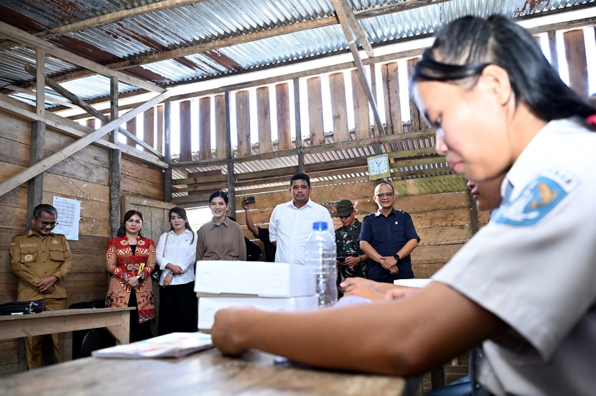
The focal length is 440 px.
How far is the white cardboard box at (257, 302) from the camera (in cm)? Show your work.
Edges: (198, 309), (318, 307)
Actual size: about 37.0 cm
Size in pixels = sqrt((318 - 198)^2 + (309 - 307)^2) = 120 px
Depth = focal length * actual size / size in pixels = 440 * 37.0 / 120 = 135.7 cm
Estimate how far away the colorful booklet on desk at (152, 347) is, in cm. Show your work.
Edges: (95, 351), (212, 347)
Actual size: about 27.7 cm
Size in pixels = sqrt((212 - 95)^2 + (351 - 347)^2) = 117 px
Depth = focal length * actual size / size in pixels = 440 * 27.7 / 117 = 104.2 cm
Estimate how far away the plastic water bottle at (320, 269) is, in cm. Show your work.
Edges: (319, 221), (322, 307)
Actual size: about 35.8 cm
Size in pixels = sqrt((322 - 319)^2 + (307 - 221)^2) = 86 px
Depth = focal length * actual size / size in pixels = 440 * 35.8 / 86 = 183.2 cm
